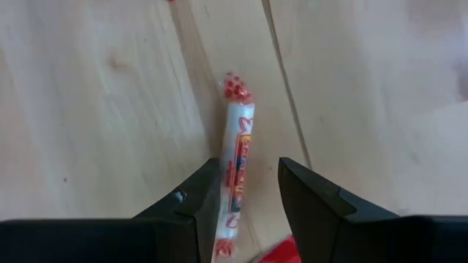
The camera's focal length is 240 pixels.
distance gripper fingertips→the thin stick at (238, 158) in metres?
0.010 m.
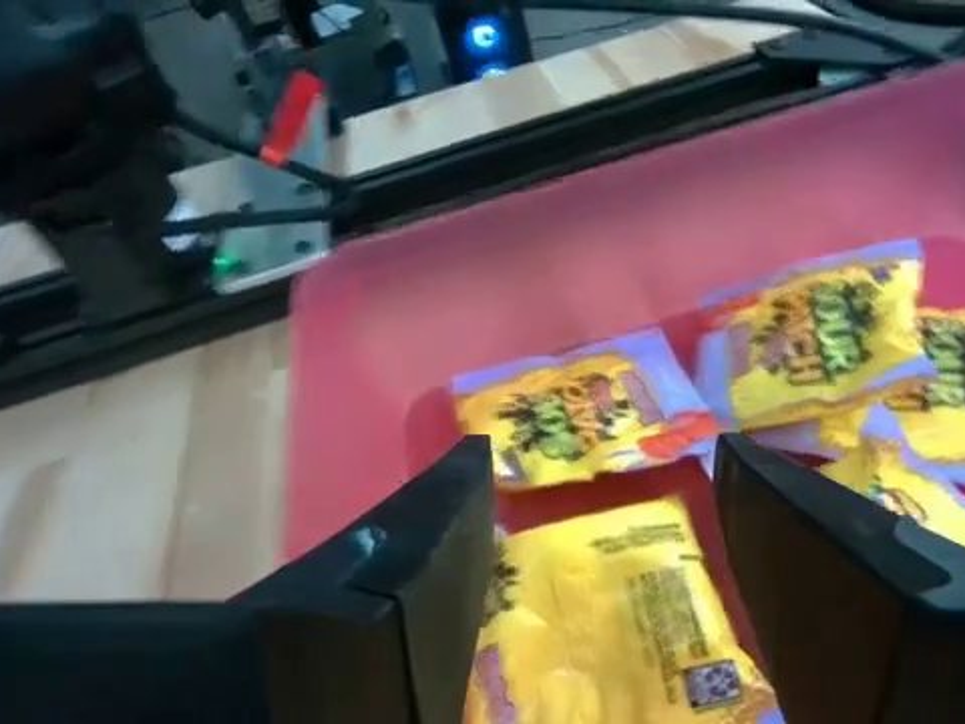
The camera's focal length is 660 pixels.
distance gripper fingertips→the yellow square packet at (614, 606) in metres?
0.065 m.
